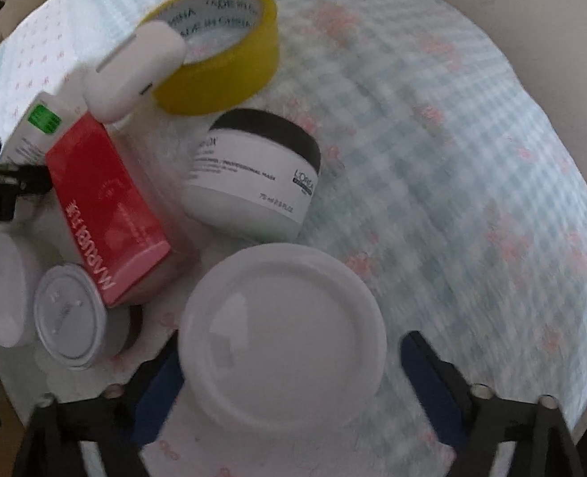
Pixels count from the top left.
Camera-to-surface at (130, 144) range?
approximately 13.2 centimetres
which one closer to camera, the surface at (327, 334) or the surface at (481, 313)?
the surface at (327, 334)
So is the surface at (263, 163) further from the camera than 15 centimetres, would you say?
no
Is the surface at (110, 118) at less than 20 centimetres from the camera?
yes
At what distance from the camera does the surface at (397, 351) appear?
approximately 11.6 centimetres
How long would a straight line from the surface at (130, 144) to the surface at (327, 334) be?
approximately 14.5 centimetres
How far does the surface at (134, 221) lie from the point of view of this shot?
approximately 9.0 centimetres
